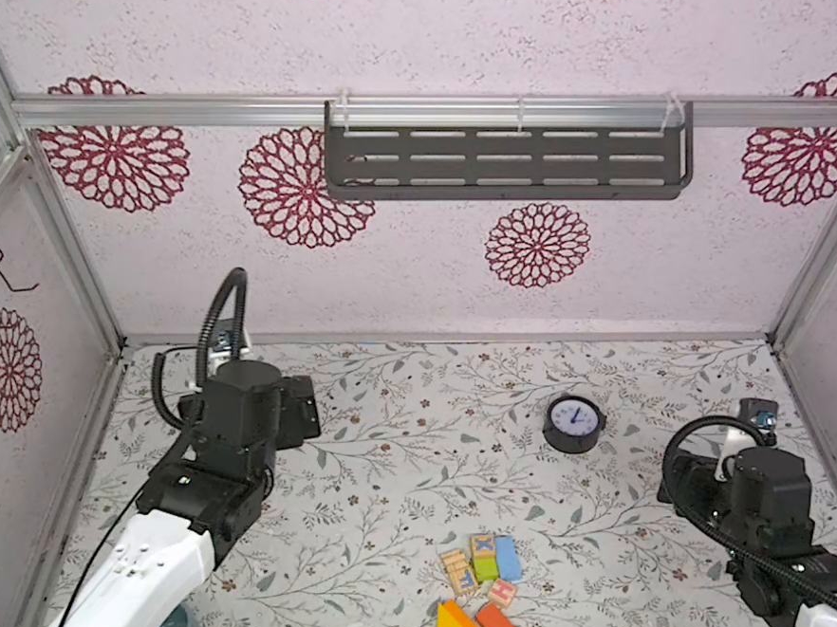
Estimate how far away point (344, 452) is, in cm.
108.7
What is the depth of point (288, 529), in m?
1.004
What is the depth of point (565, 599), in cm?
93.4
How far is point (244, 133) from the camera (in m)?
0.990
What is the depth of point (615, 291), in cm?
123.2
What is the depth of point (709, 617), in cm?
91.8
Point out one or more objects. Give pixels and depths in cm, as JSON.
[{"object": "red-orange wood block", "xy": [493, 621], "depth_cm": 91.4}, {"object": "blue wood block", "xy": [510, 564], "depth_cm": 95.5}, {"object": "black round pressure gauge", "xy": [572, 424], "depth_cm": 108.6}]
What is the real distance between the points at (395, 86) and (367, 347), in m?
0.442
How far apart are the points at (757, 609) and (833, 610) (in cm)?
6.4
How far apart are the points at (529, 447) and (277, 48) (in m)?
0.658
